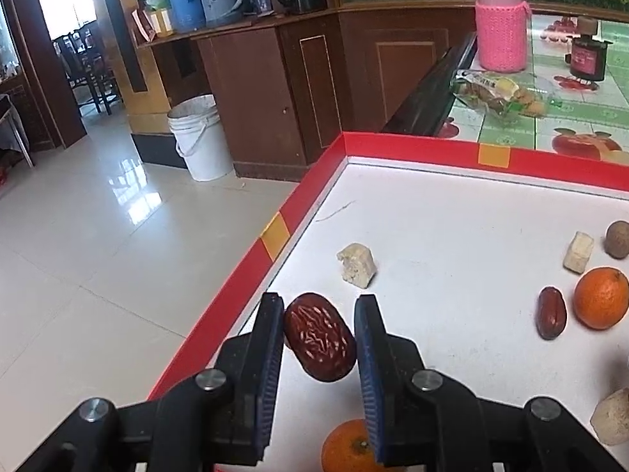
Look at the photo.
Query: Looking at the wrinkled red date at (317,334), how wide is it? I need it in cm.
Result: 1.8 centimeters.
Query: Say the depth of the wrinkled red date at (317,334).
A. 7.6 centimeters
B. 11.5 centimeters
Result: B. 11.5 centimeters
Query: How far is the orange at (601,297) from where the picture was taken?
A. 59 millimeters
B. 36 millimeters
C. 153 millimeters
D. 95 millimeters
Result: C. 153 millimeters
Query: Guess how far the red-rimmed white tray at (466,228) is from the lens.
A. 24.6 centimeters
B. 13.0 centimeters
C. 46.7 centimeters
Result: A. 24.6 centimeters
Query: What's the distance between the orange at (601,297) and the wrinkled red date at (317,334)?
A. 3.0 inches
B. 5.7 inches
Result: B. 5.7 inches
